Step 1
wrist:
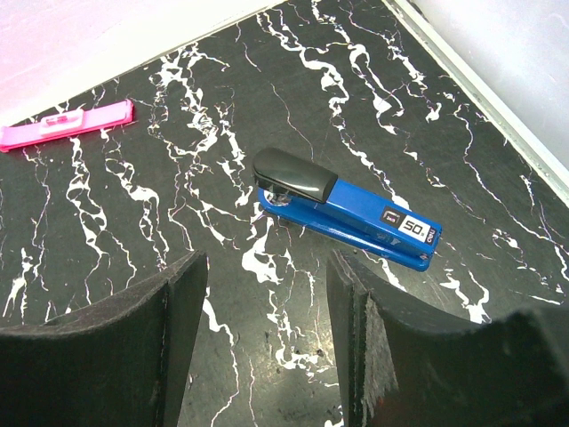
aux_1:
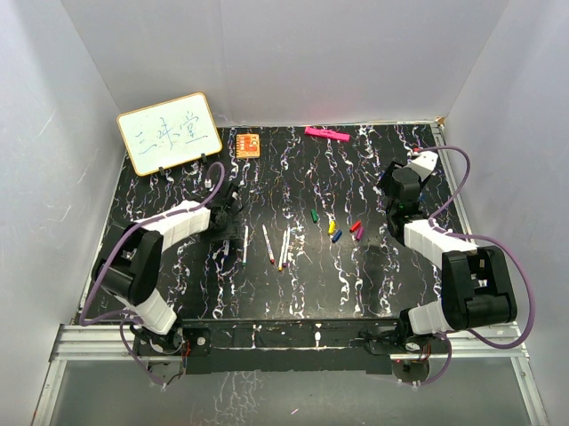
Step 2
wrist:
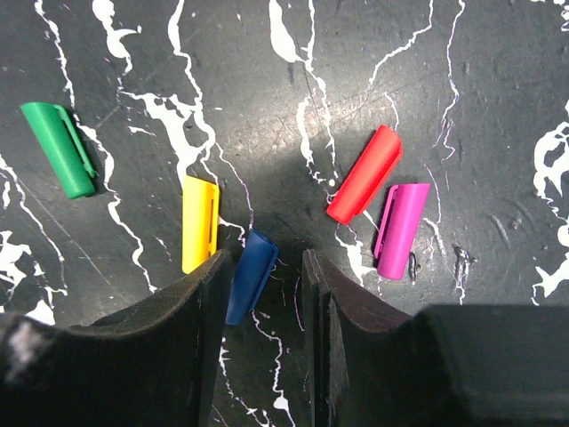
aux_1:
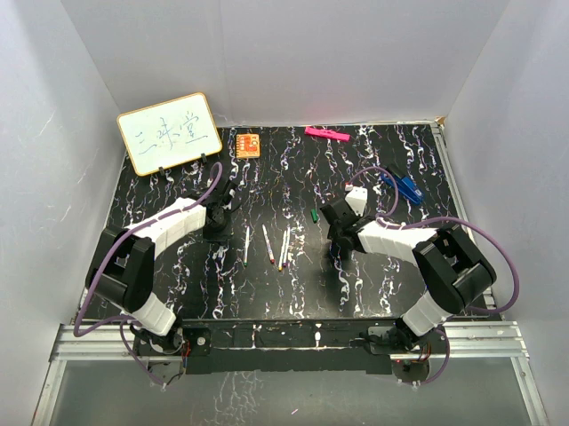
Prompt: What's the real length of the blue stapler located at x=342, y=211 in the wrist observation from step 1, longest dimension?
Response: about 14.0 cm

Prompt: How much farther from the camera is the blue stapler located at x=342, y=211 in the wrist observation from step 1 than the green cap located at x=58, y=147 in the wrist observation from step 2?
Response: 10.5 cm

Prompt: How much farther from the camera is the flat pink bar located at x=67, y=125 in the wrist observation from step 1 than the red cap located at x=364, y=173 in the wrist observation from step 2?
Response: 23.9 cm

